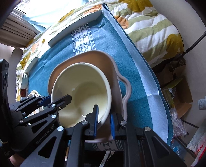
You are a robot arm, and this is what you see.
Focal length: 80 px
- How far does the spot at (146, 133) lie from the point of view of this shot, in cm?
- About 5.8 centimetres.
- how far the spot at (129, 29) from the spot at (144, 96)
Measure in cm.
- About 42.3 centimetres.
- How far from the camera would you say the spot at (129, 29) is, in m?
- About 0.351 metres.
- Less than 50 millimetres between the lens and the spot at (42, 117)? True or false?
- False.
